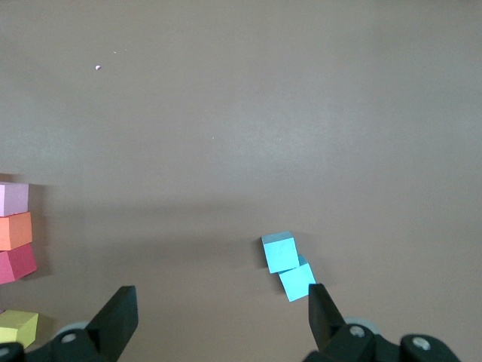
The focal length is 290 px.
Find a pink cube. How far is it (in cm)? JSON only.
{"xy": [13, 194], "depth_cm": 57.5}
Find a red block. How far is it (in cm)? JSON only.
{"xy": [17, 262], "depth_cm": 56.3}
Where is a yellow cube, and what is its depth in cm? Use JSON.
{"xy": [17, 324], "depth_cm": 56.9}
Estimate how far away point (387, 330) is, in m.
0.623
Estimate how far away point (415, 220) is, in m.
0.610
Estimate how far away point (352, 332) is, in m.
0.103
